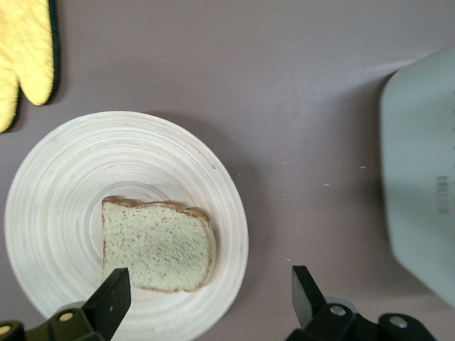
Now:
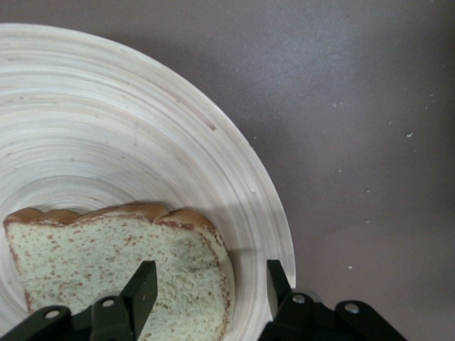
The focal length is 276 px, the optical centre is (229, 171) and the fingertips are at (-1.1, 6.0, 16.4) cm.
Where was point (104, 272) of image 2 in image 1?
[147, 235]
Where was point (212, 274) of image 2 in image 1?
[204, 243]
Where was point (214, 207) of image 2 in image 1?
[210, 207]
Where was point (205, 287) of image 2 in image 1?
[199, 250]
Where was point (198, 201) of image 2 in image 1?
[202, 204]
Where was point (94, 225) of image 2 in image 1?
[147, 209]
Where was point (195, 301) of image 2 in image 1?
[193, 258]
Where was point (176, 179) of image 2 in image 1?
[193, 191]
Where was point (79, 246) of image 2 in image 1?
[137, 219]
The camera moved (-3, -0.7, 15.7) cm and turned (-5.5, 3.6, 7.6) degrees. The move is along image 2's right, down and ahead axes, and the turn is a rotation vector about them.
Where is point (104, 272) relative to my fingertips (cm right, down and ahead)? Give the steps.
Match in image 1: (147, 235)
Lens distortion: small
Corrected for the turn = (147, 235) rotated by (5.5, -3.6, -7.6) degrees = (137, 220)
Parallax in y = 220 - 272 = -52 px
Pixels from centre = 220 - 171 = 49 px
Depth = (focal length * move down - pixels from centre * move ahead) / parallax = (276 * (-0.7) - 49 * 15.7) / (-52) = (-193.2 - 769.3) / (-52) = -962.5 / (-52) = 18.5 cm
Right of the camera = (x - centre x) * depth / focal length = (104 - 229) * 18.5 / 276 = -8.4 cm
Down from the camera = (y - centre y) * depth / focal length = (272 - 171) * 18.5 / 276 = 6.8 cm
From the fingertips = (right, down, depth) - fingertips = (-8.4, 6.8, 18.5) - (-1.1, 6.0, 16.4) = (-7.3, 0.8, 2.1) cm
If I closed now, would that point be between the fingertips? no
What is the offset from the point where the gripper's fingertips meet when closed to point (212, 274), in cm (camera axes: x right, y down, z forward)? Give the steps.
Match in image 1: (204, 243)
Lens distortion: small
Corrected for the turn = (204, 243) rotated by (5.5, -3.6, -7.6) degrees = (195, 220)
Parallax in y = 220 - 274 = -54 px
Pixels from centre = 220 - 171 = 49 px
Depth = (focal length * move down - pixels from centre * move ahead) / parallax = (276 * (-0.7) - 49 * 15.7) / (-54) = (-193.2 - 769.3) / (-54) = -962.5 / (-54) = 17.8 cm
Right of the camera = (x - centre x) * depth / focal length = (212 - 229) * 17.8 / 276 = -1.1 cm
Down from the camera = (y - centre y) * depth / focal length = (274 - 171) * 17.8 / 276 = 6.6 cm
From the fingertips = (right, down, depth) - fingertips = (-1.1, 6.6, 17.8) - (-1.1, 6.0, 16.4) = (0.0, 0.6, 1.4) cm
If I closed now, would that point be between the fingertips? maybe
